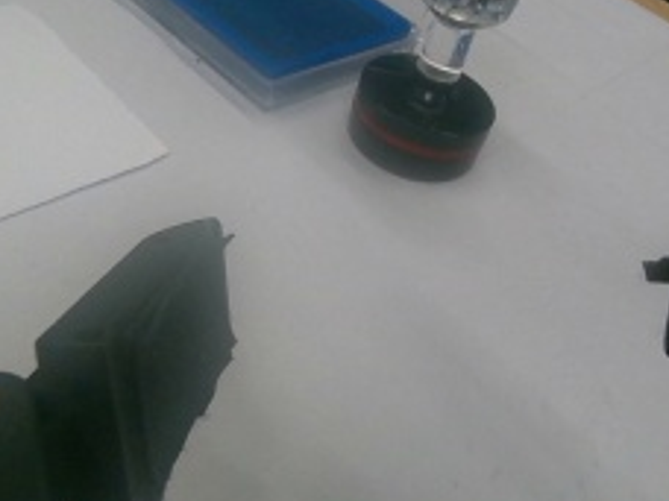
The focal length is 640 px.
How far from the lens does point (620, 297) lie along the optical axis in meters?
0.214

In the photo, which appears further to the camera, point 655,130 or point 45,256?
point 655,130

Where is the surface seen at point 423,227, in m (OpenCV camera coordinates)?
(0.031, -0.008, 0.218)

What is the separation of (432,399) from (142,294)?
0.114 m

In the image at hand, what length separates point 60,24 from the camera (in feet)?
0.837

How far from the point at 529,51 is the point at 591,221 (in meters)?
0.127

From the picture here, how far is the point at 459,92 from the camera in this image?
22.7 cm

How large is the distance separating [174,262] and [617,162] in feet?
0.787

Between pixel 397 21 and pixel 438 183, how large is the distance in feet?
0.293

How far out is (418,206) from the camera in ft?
0.735

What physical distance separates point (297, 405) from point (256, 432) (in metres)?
0.013

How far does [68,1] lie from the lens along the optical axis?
0.267 m

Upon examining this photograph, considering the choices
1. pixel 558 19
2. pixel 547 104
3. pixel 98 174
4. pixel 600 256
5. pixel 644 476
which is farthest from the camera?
pixel 558 19

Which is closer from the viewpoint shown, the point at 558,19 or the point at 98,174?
the point at 98,174

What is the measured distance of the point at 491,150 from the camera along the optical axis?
0.256 meters

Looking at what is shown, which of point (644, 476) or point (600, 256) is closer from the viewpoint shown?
point (644, 476)

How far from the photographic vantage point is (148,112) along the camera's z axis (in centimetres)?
23.0

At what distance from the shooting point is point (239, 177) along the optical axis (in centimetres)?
21.7

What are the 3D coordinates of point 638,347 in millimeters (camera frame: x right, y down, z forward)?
(99, 32, 200)

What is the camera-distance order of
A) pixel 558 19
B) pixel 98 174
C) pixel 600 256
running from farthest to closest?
pixel 558 19
pixel 600 256
pixel 98 174

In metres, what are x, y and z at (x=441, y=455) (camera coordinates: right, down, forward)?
(0.028, 0.053, 0.162)

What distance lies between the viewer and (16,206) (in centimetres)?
19.0

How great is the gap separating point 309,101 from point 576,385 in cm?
14.6
